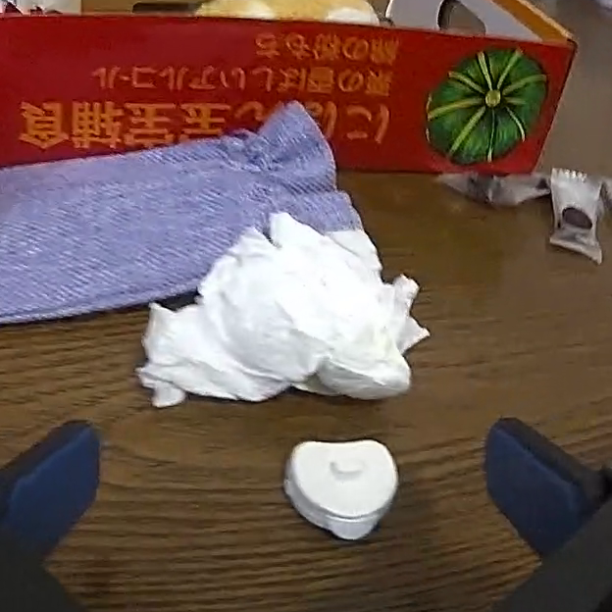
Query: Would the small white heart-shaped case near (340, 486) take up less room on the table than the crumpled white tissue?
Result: yes
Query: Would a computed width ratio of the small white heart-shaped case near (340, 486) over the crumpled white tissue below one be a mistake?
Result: no
